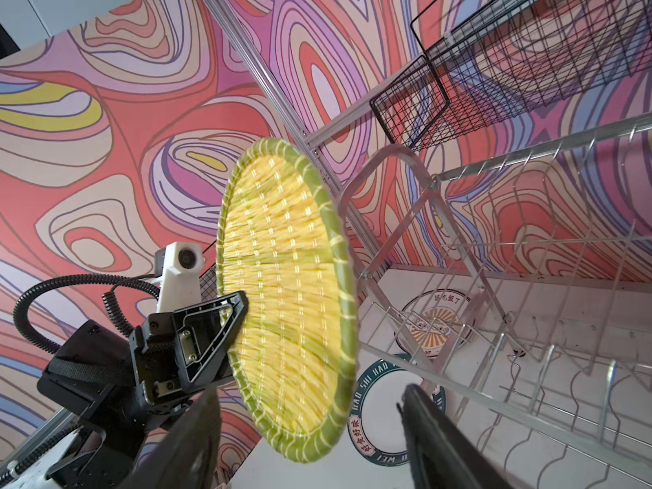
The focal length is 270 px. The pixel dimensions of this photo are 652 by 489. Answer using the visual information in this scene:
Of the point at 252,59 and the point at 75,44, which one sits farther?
the point at 252,59

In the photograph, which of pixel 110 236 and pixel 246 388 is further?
pixel 110 236

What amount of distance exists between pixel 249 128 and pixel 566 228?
73.2 cm

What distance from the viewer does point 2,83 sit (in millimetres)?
489

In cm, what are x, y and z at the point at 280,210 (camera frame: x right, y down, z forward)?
(-2.9, -2.0, 16.7)

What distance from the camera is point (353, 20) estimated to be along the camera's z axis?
1.740 ft

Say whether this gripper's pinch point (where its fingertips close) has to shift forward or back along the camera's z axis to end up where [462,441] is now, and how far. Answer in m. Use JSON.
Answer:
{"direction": "back", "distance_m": 0.025}

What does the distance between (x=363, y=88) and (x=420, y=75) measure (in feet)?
0.56

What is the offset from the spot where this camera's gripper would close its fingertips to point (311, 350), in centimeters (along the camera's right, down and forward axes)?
(0.0, 0.4, 5.5)

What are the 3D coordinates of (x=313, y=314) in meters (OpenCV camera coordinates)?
(-0.007, 0.035, 0.147)

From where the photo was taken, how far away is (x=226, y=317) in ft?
0.78

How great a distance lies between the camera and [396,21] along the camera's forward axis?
1.589 ft

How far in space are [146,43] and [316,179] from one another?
782 mm

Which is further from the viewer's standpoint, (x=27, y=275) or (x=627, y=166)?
(x=27, y=275)

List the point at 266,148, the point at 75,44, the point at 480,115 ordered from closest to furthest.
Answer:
the point at 266,148 < the point at 480,115 < the point at 75,44

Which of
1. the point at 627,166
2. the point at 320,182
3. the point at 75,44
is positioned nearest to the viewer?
the point at 320,182

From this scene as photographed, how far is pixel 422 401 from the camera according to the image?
0.272ft

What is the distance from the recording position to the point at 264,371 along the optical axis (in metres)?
0.19

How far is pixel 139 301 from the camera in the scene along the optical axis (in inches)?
24.00

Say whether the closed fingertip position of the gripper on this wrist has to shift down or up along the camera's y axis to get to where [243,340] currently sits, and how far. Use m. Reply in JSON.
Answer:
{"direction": "down", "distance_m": 0.023}

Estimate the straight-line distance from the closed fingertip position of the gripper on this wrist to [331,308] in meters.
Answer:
0.04

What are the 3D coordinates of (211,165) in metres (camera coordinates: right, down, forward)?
(-0.303, -0.193, 0.695)

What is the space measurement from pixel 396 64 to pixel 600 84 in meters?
0.29

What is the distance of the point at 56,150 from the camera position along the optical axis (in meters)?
0.53

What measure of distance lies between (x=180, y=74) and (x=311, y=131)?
0.36 meters

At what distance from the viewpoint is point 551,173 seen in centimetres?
48.1

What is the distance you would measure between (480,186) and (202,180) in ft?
2.10
